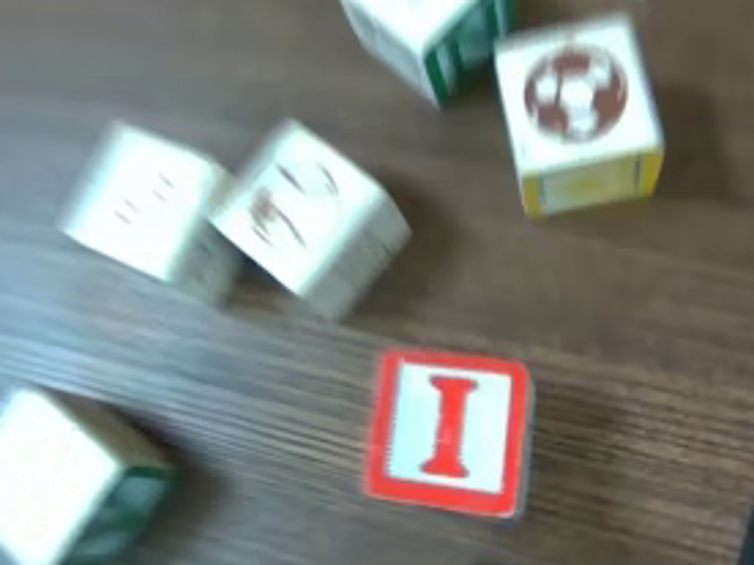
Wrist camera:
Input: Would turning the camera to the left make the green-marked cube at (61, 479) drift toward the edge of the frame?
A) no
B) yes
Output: A
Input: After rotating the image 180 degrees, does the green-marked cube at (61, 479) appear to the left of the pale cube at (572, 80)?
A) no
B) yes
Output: A
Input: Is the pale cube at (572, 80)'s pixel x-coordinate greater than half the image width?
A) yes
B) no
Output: A
